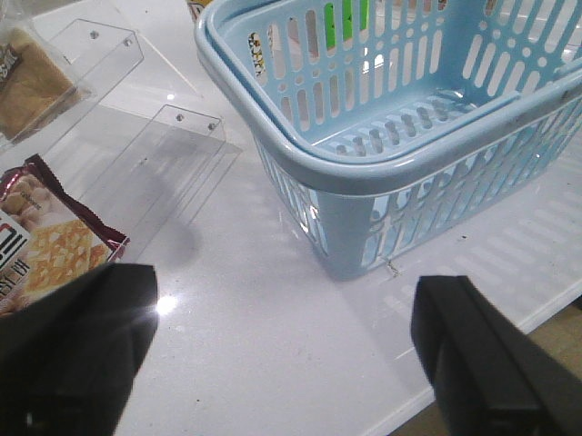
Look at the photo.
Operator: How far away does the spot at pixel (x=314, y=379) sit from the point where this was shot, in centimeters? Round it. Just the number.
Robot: 36
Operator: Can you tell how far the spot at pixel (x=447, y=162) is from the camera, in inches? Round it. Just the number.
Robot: 10
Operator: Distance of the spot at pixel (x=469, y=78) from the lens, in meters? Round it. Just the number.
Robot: 0.51
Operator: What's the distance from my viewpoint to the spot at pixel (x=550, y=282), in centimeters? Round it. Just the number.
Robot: 39
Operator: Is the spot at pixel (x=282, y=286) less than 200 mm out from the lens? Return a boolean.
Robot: false
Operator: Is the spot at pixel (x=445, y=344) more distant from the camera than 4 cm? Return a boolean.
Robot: true
